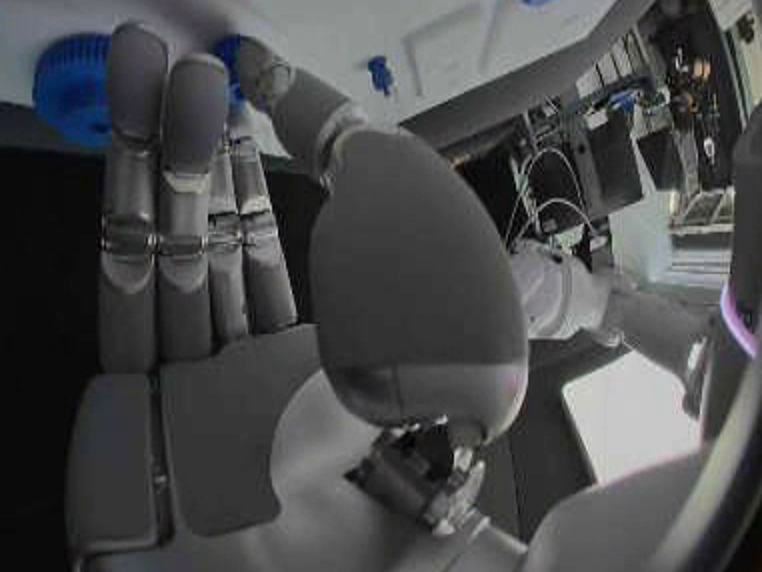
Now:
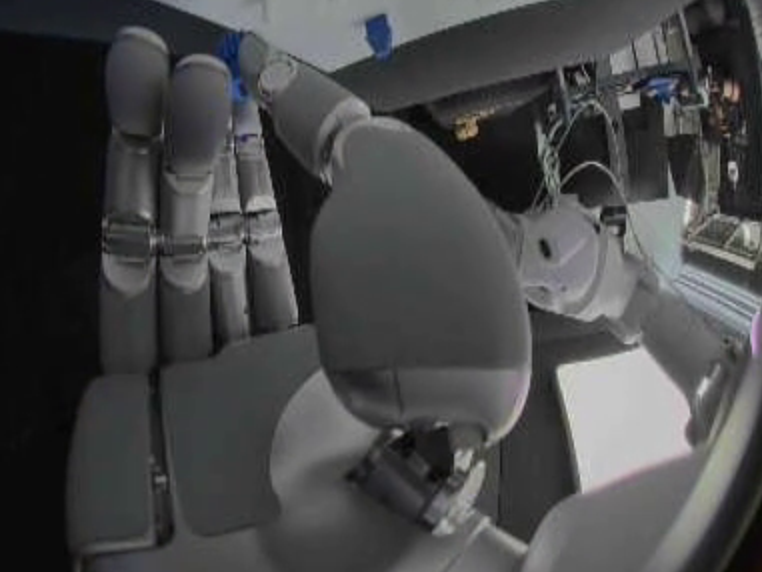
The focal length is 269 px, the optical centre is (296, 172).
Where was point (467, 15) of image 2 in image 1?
[419, 109]
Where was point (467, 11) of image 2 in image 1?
[419, 107]
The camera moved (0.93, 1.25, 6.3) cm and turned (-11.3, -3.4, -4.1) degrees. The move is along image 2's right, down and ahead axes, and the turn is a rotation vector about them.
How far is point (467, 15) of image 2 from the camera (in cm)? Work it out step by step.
In image 1: (419, 109)
Lens distortion: too large to triangulate
Depth ≈ 20.0 cm
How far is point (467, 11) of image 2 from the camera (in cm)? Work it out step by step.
In image 1: (419, 107)
Lens distortion: too large to triangulate
Depth ≈ 19.3 cm
